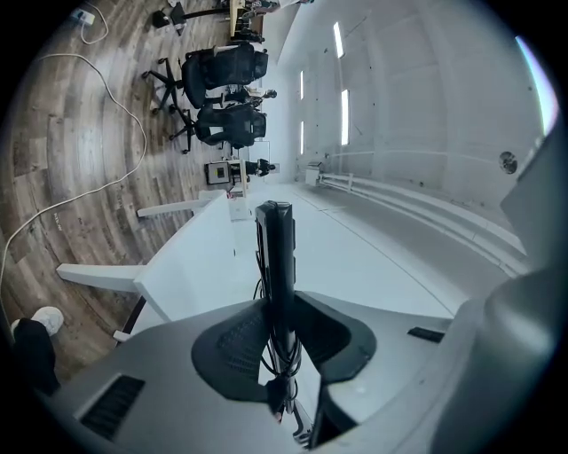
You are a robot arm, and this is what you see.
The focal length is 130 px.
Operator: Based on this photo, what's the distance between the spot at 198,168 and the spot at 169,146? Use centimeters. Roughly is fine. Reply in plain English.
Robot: The Euclidean distance from the spot at 198,168 to the spot at 169,146 measures 98cm.
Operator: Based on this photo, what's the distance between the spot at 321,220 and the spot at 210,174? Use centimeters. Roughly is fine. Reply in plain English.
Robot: The Euclidean distance from the spot at 321,220 to the spot at 210,174 measures 242cm.
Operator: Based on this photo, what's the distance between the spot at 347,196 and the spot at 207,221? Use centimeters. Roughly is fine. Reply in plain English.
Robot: The Euclidean distance from the spot at 347,196 to the spot at 207,221 measures 391cm.
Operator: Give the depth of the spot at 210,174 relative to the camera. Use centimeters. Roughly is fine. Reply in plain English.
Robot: The depth of the spot at 210,174 is 254cm.
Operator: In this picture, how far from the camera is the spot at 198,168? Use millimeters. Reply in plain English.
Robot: The z-distance from the camera to the spot at 198,168 is 2172mm.
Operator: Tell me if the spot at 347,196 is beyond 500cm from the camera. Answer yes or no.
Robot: No
